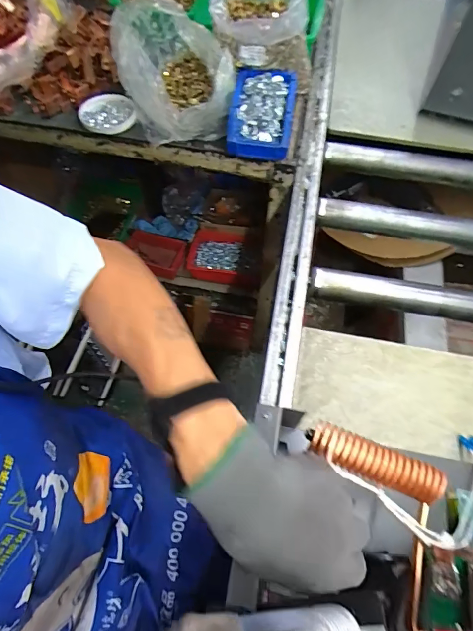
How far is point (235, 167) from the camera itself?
68.3 centimetres

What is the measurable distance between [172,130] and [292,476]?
58.9 centimetres

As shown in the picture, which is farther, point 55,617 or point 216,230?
point 216,230

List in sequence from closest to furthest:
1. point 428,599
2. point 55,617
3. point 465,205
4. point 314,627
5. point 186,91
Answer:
point 314,627, point 428,599, point 55,617, point 186,91, point 465,205

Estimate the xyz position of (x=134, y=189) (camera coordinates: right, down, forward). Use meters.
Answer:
(-0.291, -0.360, 1.106)

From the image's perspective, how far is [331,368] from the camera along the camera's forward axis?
0.517 metres

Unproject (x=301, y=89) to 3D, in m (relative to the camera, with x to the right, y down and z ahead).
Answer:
(0.123, -0.425, 0.731)

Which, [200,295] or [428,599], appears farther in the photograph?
[200,295]

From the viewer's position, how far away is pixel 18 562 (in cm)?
31.4

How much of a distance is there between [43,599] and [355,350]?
44.7 cm

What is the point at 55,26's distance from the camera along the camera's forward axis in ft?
2.266

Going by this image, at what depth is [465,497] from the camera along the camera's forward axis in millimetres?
394

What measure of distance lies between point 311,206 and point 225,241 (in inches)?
17.07

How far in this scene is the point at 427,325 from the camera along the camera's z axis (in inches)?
32.10

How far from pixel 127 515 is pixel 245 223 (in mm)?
730

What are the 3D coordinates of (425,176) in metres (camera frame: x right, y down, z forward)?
(0.359, -0.263, 0.736)

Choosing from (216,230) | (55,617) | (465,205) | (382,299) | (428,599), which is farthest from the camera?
(216,230)

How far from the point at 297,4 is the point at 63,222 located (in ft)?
1.681

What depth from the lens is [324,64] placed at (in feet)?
2.690

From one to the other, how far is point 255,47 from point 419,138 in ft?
1.127

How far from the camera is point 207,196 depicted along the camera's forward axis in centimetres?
105.5

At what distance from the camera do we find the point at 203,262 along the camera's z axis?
102.9 centimetres

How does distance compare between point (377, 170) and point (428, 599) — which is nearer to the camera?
point (428, 599)
